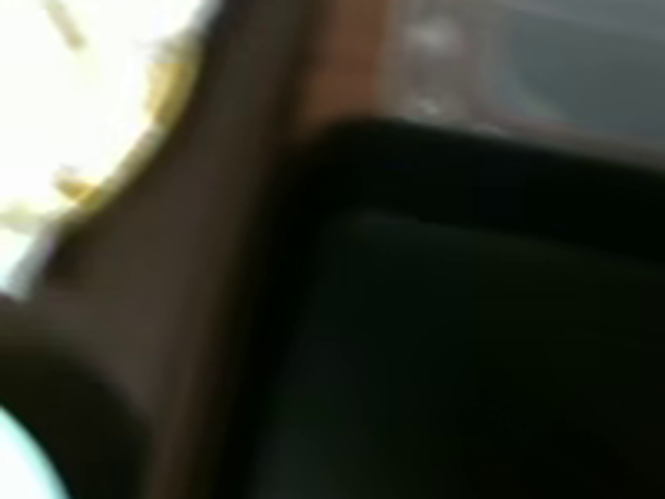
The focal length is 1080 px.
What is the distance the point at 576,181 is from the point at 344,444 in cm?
9.8

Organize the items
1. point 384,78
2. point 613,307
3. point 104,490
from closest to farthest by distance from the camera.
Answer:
1. point 104,490
2. point 613,307
3. point 384,78

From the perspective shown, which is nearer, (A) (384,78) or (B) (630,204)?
(B) (630,204)

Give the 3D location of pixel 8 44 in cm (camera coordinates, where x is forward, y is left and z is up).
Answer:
(32.8, 10.2, 6.4)

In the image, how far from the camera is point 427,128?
0.30 metres

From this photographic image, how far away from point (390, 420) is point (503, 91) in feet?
0.37

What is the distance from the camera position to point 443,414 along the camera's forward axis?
31.1 cm

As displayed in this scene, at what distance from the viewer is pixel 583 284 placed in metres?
0.33

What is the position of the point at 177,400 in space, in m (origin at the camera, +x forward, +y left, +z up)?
(0.309, 0.044, -0.042)

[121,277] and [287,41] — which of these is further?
[287,41]

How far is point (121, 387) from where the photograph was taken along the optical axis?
0.31 meters

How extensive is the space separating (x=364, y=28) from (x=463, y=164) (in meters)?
0.08

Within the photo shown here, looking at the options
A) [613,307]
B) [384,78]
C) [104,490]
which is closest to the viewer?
[104,490]

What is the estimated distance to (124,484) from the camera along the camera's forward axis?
299 mm

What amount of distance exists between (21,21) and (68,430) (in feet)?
0.41

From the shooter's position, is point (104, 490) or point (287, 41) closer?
point (104, 490)

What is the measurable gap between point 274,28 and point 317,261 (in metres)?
0.09

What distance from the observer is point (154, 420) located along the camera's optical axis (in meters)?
0.31

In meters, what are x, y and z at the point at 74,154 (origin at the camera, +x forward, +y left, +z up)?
(0.319, 0.078, 0.029)

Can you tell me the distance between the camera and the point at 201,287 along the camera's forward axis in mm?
324

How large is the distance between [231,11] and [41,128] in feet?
0.28

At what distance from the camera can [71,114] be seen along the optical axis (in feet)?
1.06

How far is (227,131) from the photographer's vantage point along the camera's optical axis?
1.141ft
